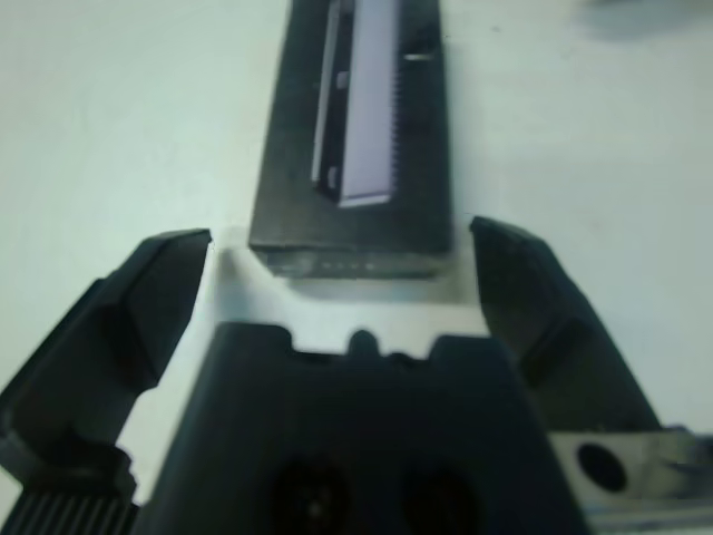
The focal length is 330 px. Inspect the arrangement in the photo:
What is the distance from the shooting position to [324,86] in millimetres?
126

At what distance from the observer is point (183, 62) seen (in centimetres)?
17.0

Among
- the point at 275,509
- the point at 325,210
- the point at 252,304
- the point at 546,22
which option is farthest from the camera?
the point at 546,22

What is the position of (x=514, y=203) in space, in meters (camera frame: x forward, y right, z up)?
(0.138, 0.075, 0.028)

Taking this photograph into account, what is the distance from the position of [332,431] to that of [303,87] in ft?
0.41

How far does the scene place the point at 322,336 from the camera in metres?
0.13

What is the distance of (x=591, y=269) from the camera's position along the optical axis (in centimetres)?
12.9

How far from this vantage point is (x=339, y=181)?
114 mm

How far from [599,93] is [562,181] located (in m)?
0.05

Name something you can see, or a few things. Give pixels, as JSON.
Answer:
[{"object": "lid", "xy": [357, 134]}]

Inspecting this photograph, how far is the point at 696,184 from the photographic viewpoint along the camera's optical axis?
5.21 inches

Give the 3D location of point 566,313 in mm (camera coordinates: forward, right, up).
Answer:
(73, 51, -10)

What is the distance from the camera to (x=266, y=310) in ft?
0.44

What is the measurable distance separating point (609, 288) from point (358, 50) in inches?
5.34

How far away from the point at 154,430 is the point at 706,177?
0.810ft

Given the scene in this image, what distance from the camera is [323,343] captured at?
0.13m

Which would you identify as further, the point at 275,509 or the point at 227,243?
the point at 227,243
